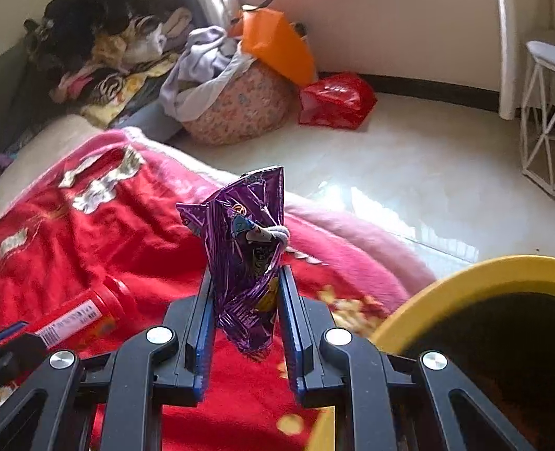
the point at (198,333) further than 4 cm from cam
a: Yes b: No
a: Yes
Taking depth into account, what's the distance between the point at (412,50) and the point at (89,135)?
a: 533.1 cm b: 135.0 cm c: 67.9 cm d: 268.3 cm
b: 135.0 cm
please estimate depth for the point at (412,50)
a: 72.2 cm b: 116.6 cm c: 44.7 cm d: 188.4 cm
b: 116.6 cm
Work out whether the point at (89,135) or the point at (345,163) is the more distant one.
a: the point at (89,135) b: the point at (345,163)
b: the point at (345,163)
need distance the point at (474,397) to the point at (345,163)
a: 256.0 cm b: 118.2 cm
b: 118.2 cm
